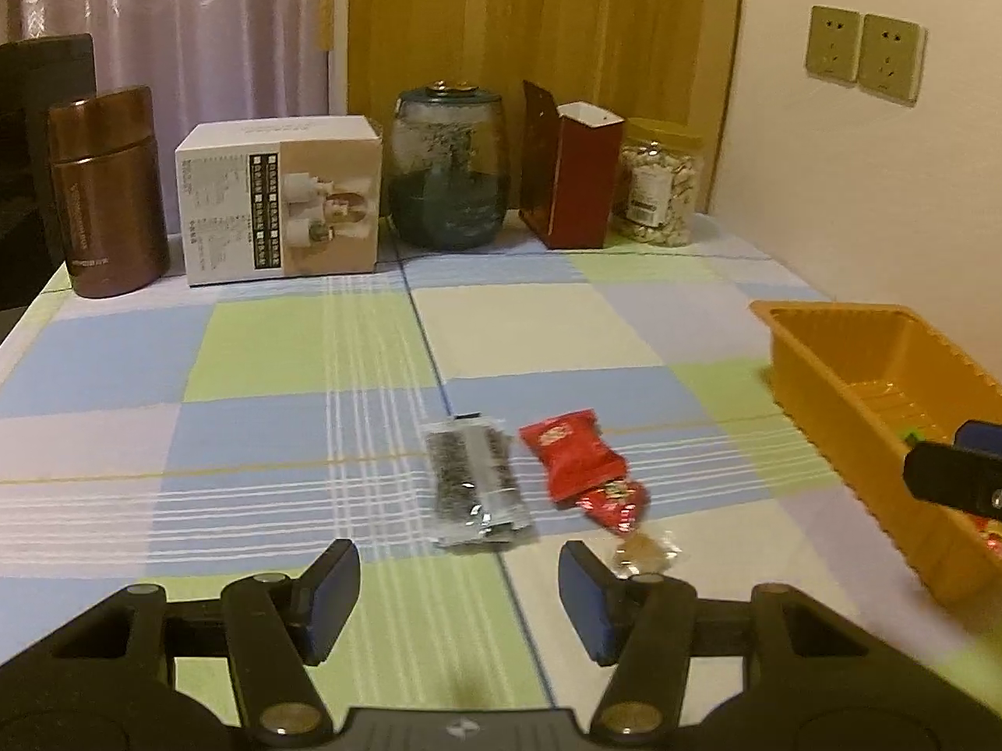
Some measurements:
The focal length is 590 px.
Query: The small brown candy is fixed in place; which horizontal direction should the grey foil snack packet be shifted to reach it?
Result: Right.
Query: Is the 3.9 in opening of the gripper too small for the grey foil snack packet? Yes or no?
Result: No.
Query: The spot occupied by the grey foil snack packet seen at (x=474, y=484) is where the red snack wrapper seen at (x=574, y=454) needs to end up; what move in the camera's left/right, up/down and forward/back directions gets it there?
Result: 2.1 in to the left, then 0.5 in down, then 0.7 in back.
